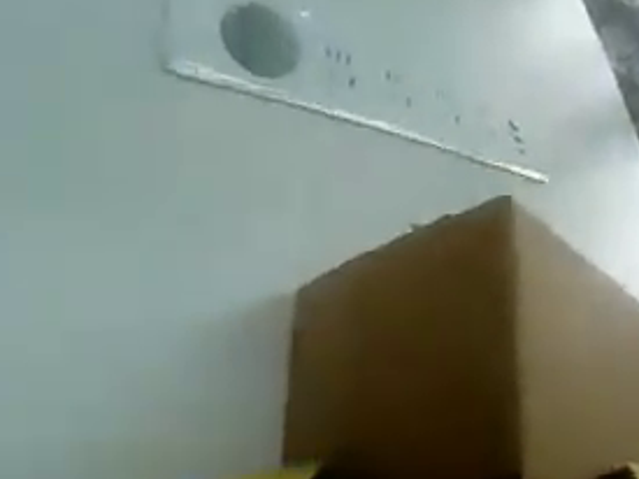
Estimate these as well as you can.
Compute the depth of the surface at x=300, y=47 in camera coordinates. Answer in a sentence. The picture puts the surface at x=300, y=47 at a depth of 22.8 centimeters.
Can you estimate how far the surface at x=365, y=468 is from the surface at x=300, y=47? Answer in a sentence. The distance of the surface at x=300, y=47 from the surface at x=365, y=468 is about 18.8 centimeters.
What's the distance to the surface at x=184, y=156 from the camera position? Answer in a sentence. From where the picture was taken, the surface at x=184, y=156 is about 17.3 centimeters away.
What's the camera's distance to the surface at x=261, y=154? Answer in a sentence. Measured from the camera, the surface at x=261, y=154 is 19.5 centimeters away.
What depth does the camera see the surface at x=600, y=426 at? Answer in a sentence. The surface at x=600, y=426 has a depth from the camera of 11.1 centimeters.
